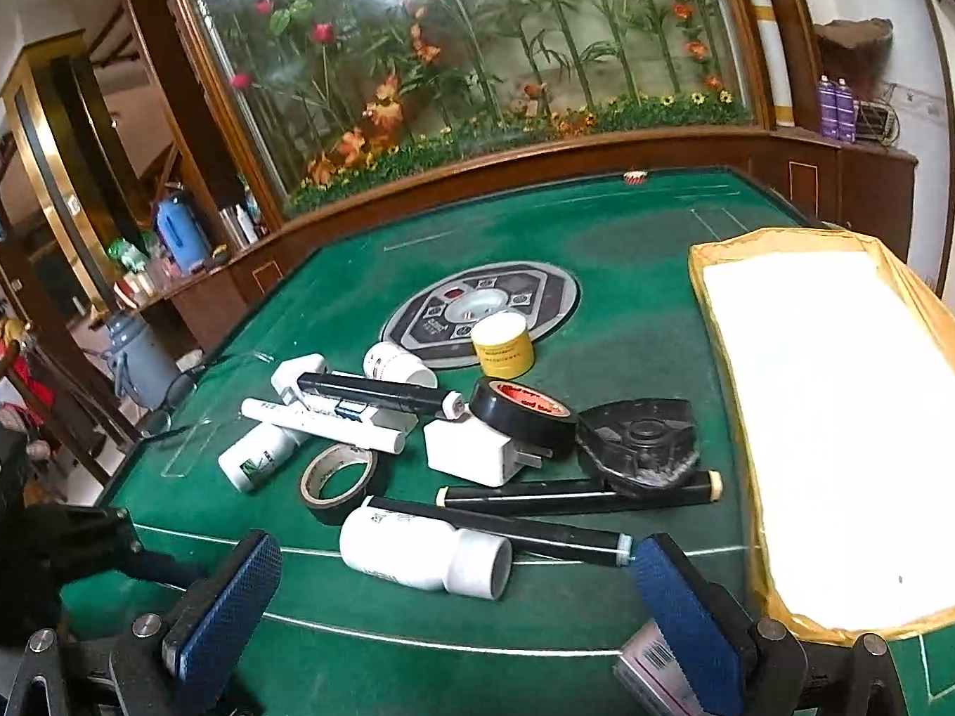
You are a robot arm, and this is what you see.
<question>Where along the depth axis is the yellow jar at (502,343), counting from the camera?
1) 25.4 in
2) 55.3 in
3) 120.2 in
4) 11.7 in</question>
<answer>4) 11.7 in</answer>
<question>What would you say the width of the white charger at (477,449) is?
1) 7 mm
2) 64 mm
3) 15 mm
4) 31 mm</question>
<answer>4) 31 mm</answer>
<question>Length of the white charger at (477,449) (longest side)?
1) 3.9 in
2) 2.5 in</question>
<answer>2) 2.5 in</answer>
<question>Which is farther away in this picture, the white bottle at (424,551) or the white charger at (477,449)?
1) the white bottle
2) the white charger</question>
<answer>2) the white charger</answer>
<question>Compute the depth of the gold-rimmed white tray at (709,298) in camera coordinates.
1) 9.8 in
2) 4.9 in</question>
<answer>1) 9.8 in</answer>
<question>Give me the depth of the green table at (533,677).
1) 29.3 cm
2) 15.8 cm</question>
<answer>2) 15.8 cm</answer>
